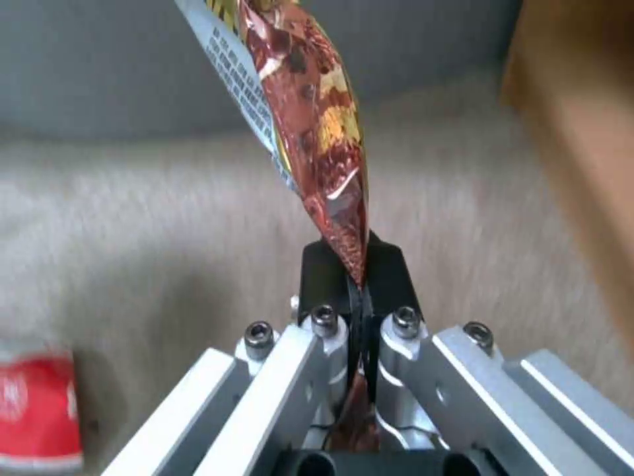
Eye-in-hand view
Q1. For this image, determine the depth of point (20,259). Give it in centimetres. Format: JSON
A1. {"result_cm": 38.5}

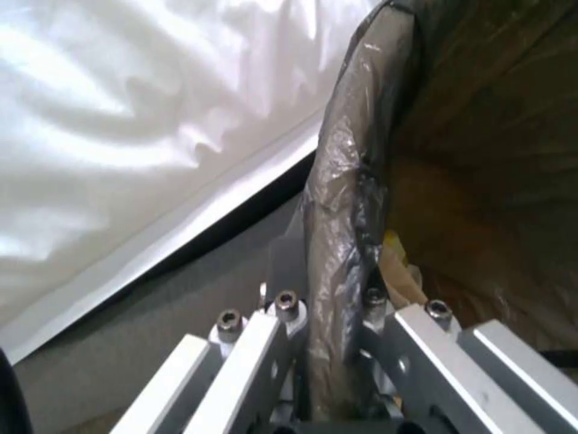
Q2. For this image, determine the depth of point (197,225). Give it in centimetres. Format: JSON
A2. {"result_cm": 32.0}

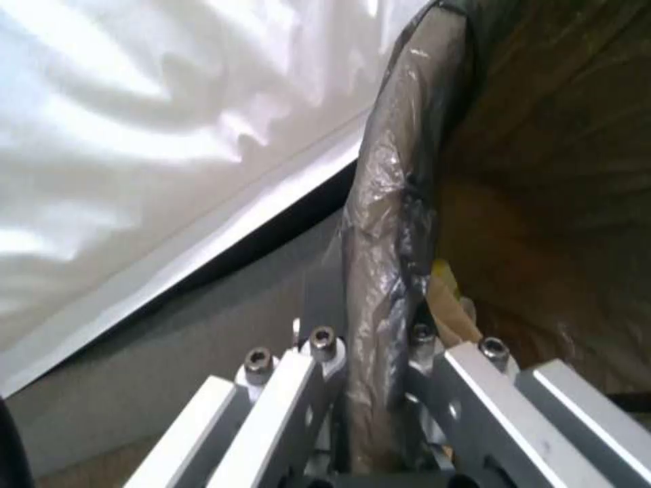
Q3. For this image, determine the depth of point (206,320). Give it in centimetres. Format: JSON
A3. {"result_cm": 37.6}

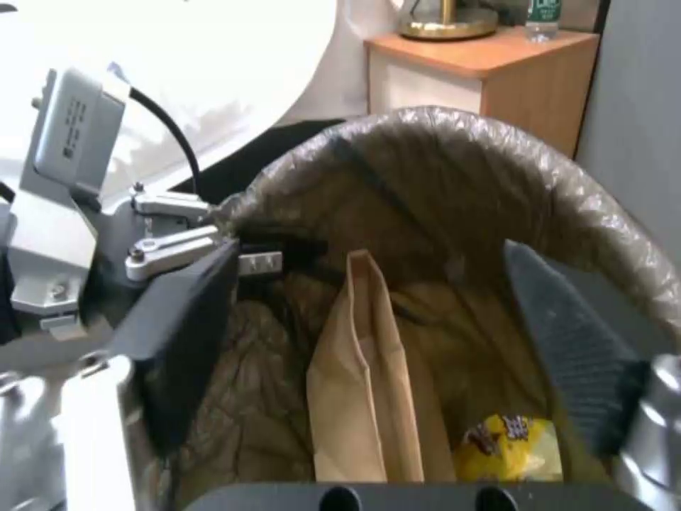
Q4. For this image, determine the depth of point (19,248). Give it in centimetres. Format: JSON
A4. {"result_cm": 17.1}

